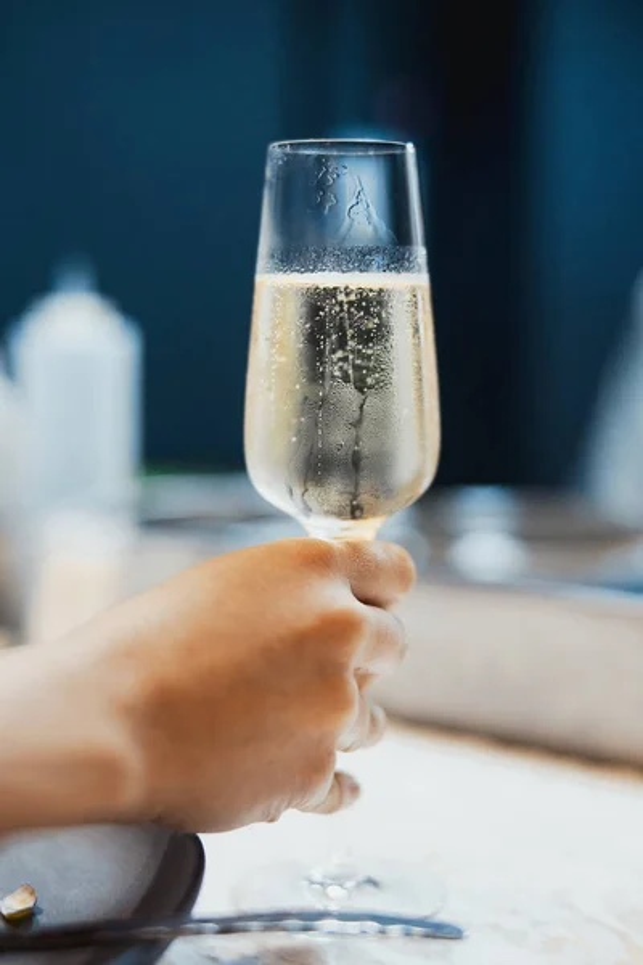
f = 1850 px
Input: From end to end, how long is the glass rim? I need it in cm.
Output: 4.4 cm.
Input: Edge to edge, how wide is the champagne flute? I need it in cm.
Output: 5.6 cm.
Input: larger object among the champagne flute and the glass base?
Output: The champagne flute.
